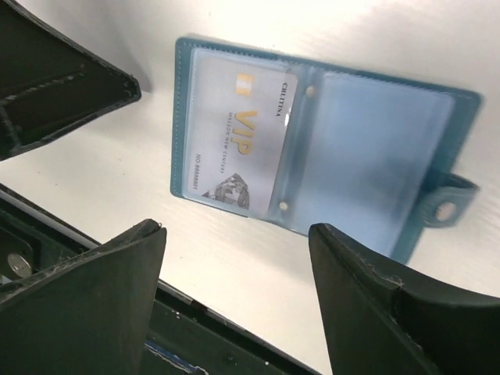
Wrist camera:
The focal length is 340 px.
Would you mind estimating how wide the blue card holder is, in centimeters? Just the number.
9.8
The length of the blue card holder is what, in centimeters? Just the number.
17.3
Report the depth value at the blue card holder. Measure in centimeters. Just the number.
18.2
